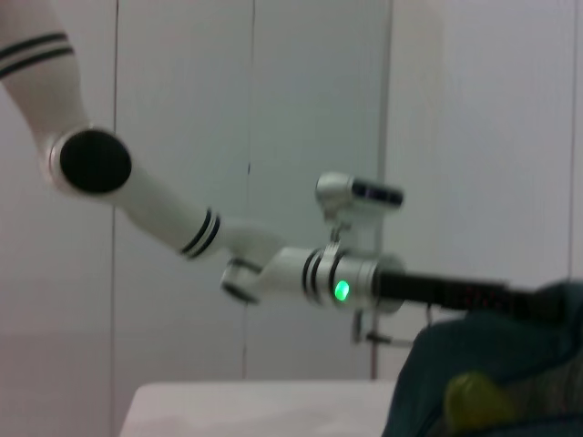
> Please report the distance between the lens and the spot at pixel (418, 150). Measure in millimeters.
1154 mm
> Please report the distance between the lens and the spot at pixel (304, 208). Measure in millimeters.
1407 mm
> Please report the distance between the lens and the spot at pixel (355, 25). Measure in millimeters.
1367 mm
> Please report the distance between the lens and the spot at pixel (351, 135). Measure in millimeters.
1391 mm
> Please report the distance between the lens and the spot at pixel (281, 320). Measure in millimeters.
1490 mm
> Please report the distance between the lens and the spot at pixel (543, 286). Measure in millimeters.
752 mm
